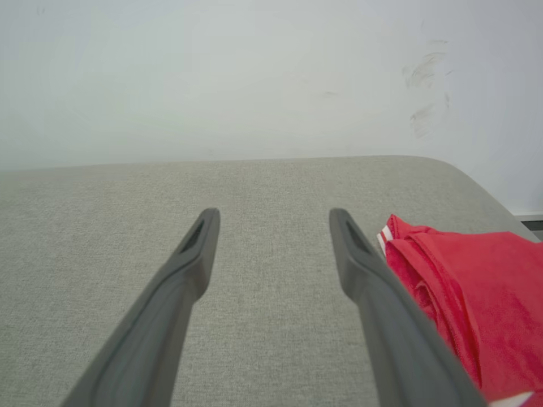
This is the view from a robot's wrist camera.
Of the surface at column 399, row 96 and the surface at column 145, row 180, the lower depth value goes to the surface at column 145, row 180.
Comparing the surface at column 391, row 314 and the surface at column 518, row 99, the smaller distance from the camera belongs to the surface at column 391, row 314.
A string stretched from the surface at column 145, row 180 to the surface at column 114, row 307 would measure 23 cm.
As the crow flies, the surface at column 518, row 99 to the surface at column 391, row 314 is 75 cm.
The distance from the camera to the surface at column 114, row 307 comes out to 24 cm.
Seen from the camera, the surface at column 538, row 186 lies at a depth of 70 cm.
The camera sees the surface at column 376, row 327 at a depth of 7 cm.
